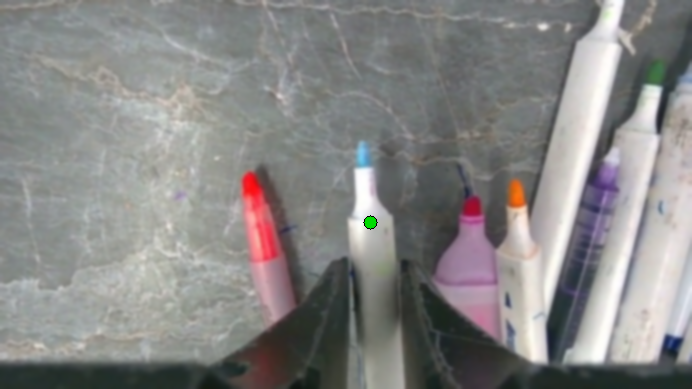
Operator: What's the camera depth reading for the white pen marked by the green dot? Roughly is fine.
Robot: 14 centimetres
